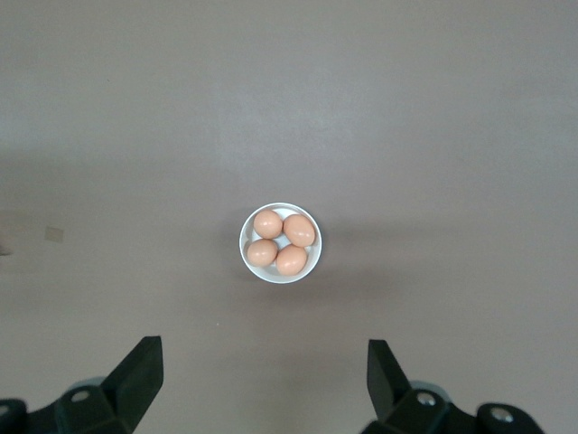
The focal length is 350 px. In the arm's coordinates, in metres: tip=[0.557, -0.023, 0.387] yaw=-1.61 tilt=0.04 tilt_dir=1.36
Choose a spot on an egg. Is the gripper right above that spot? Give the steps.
Egg: pixel (298, 228)
Where the gripper would land: (290, 233)
Offset right in the image ≈ 0.011 m
Offset up in the image ≈ 0.007 m
Image right, in the arm's axes = (cos(yaw), sin(yaw)) = (cos(-1.61), sin(-1.61)) = (-0.039, -0.999)
Image up, in the arm's axes = (-sin(yaw), cos(yaw)) = (0.999, -0.039)
Move = offset right × image right + offset up × image up = 0.011 × (-0.039, -0.999) + 0.007 × (0.999, -0.039) = (0.007, -0.011) m
New position = tip + move = (0.557, -0.023) + (0.007, -0.011) = (0.564, -0.034) m
Length of the move = √(0.007² + (-0.011)²) = 0.013 m
Lined up (within 0.02 m)? 0.013 < 0.02, so yes
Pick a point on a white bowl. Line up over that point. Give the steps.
White bowl: pixel (267, 273)
Where the gripper would land: (290, 233)
Offset right in the image ≈ -0.036 m
Offset up in the image ≈ -0.060 m
Image right, in the arm's axes = (cos(yaw), sin(yaw)) = (cos(-1.61), sin(-1.61)) = (-0.039, -0.999)
Image up, in the arm's axes = (-sin(yaw), cos(yaw)) = (0.999, -0.039)
Move = offset right × image right + offset up × image up = -0.036 × (-0.039, -0.999) + (-0.060) × (0.999, -0.039) = (-0.059, 0.038) m
New position = tip + move = (0.557, -0.023) + (-0.059, 0.038) = (0.498, 0.015) m
Length of the move = √((-0.059)² + 0.038²) = 0.070 m
Already lined up (within 0.02 m)? 0.070 ≥ 0.02, so no
